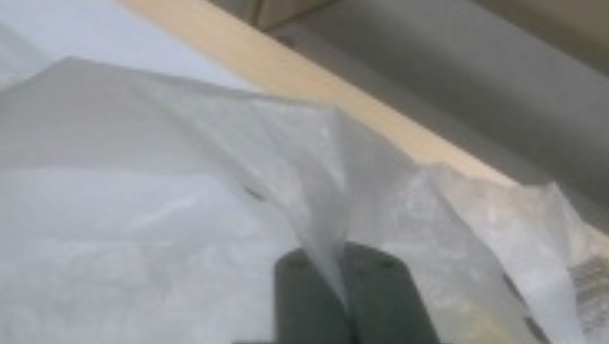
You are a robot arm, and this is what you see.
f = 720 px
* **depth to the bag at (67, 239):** 0.312 m
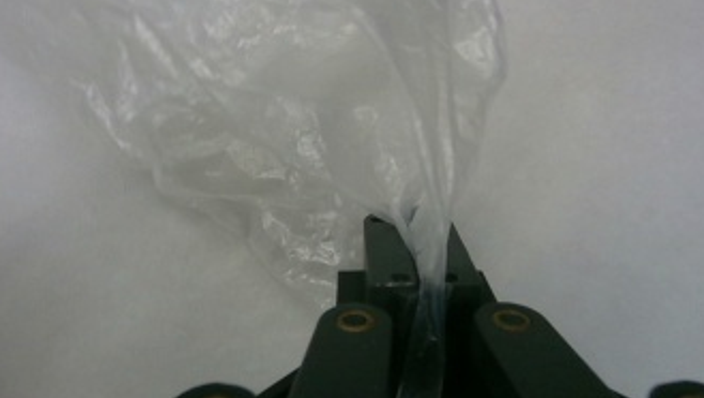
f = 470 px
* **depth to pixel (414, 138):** 0.108 m
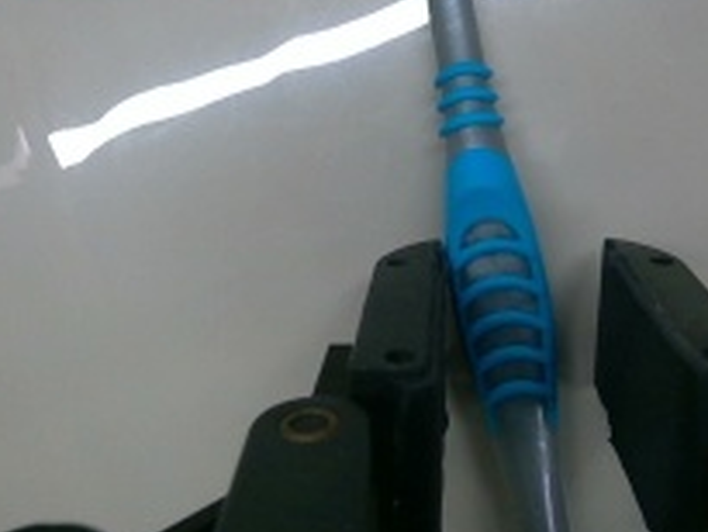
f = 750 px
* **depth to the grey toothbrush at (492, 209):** 0.090 m
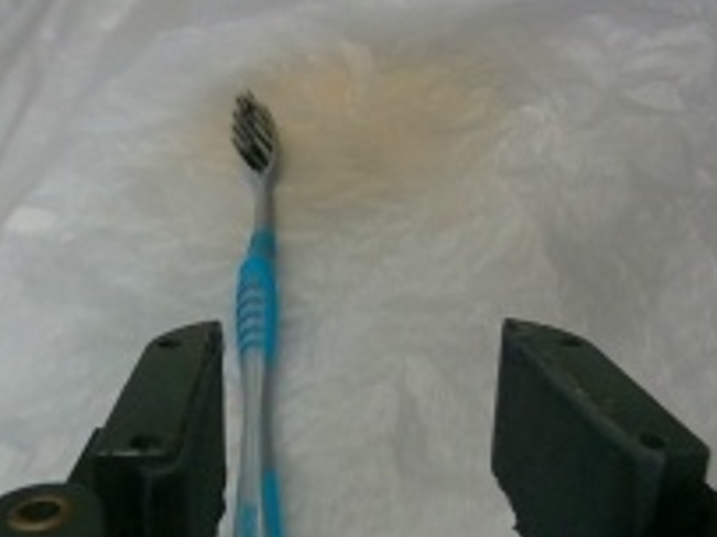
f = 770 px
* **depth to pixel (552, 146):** 0.274 m
